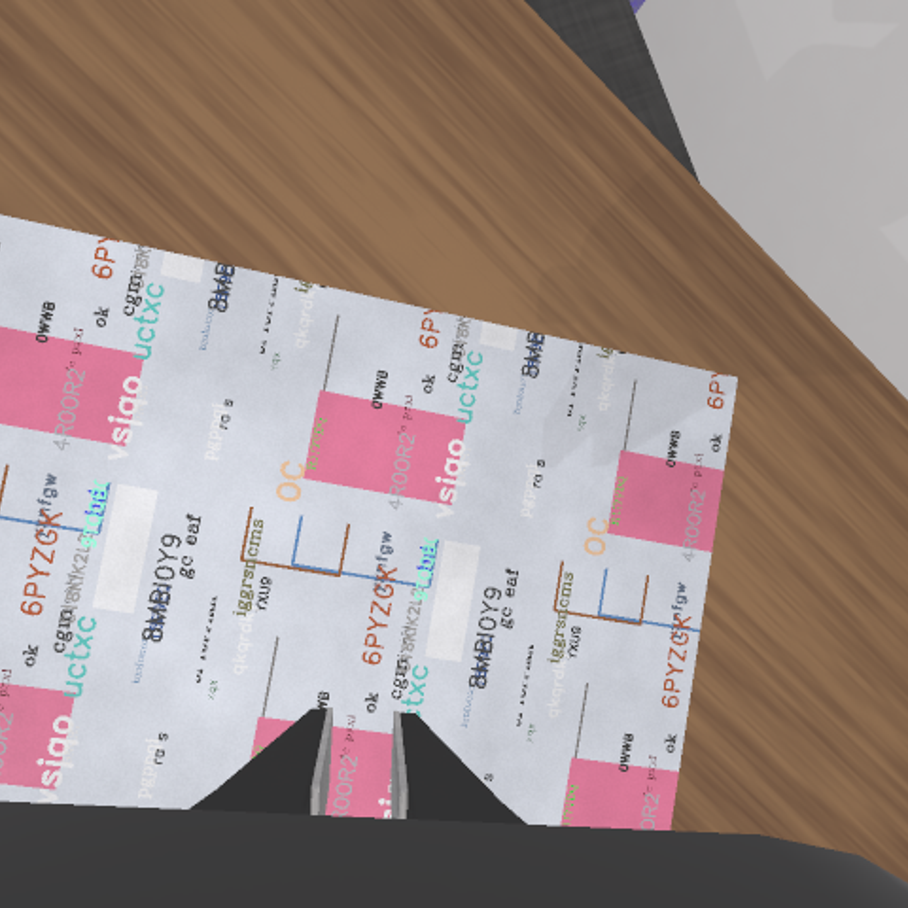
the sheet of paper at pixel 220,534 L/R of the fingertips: left
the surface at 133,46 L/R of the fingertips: left
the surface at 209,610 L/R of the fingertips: left
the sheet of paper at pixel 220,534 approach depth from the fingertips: 8.7 cm
